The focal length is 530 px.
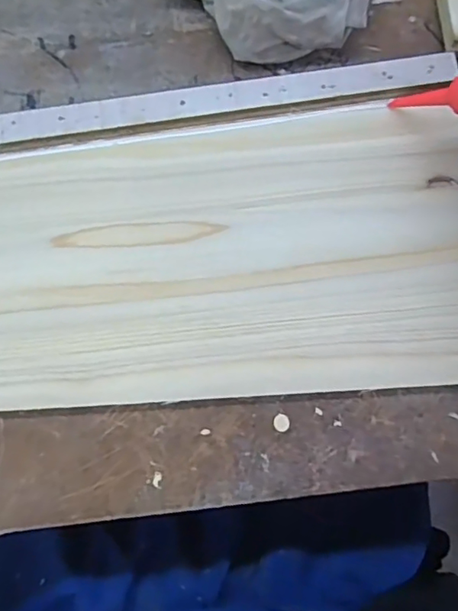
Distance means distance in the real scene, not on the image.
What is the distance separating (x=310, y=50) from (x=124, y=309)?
0.271 metres

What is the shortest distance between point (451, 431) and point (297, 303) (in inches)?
5.82

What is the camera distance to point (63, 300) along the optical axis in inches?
16.05

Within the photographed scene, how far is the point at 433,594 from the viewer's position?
48.9cm

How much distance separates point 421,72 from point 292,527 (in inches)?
15.74

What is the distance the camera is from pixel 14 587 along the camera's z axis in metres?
0.490

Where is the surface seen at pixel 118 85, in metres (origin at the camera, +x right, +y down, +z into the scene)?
(-0.095, -0.190, 0.446)

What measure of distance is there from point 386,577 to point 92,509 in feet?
0.868

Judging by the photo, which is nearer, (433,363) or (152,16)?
(433,363)

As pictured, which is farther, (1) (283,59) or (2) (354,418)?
(1) (283,59)

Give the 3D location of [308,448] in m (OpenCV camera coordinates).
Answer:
(0.058, 0.104, 0.398)

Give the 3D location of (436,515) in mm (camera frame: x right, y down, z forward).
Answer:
(412, 415, 1082)

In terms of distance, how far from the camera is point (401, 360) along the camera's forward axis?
39.6cm

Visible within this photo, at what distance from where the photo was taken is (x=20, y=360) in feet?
1.297

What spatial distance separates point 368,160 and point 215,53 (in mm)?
164

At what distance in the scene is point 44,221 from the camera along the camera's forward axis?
1.354ft

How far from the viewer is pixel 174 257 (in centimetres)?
41.3

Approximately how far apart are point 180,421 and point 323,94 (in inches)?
11.27

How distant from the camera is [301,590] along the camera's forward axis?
1.508 ft

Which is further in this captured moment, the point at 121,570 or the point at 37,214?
the point at 121,570

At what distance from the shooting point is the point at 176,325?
401 millimetres
